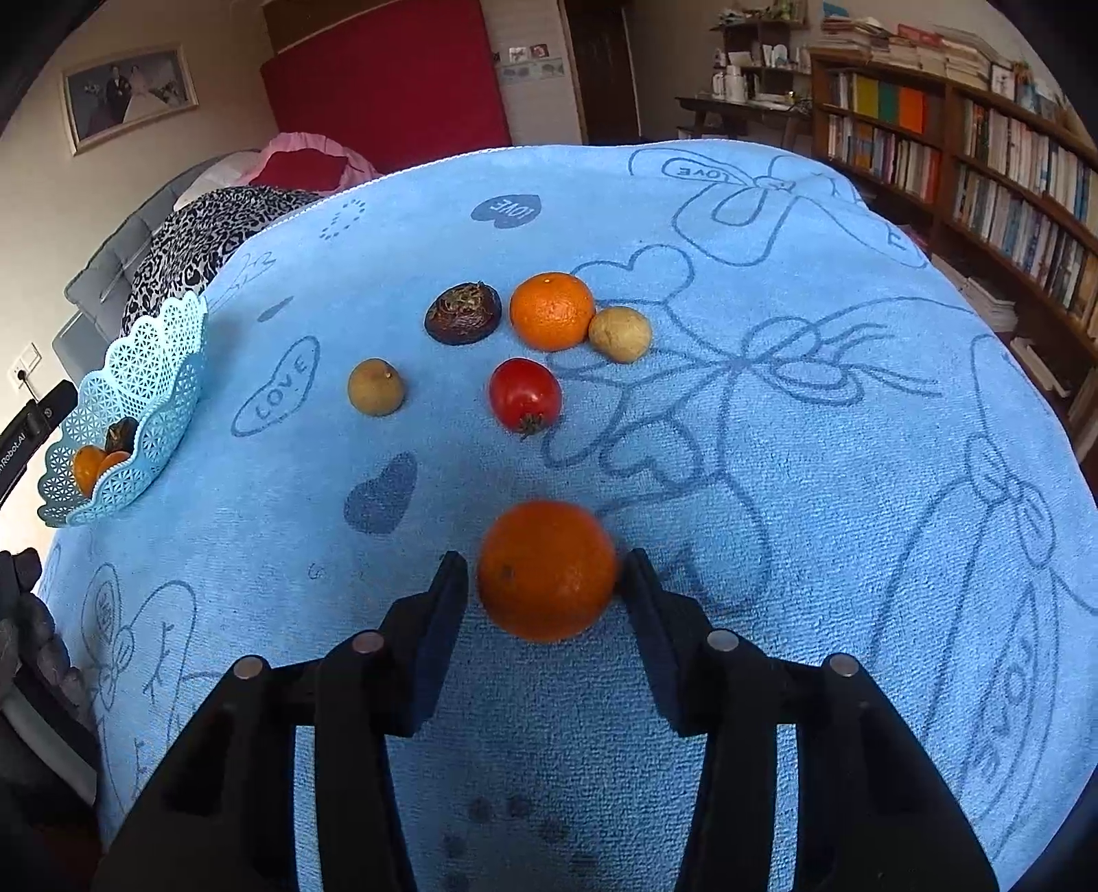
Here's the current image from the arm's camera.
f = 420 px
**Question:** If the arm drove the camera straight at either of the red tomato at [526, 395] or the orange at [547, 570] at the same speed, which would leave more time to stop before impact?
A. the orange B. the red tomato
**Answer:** B

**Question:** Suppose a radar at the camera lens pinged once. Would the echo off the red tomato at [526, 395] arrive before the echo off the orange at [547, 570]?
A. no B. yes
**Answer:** A

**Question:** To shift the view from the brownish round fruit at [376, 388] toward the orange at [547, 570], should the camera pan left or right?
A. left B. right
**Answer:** B

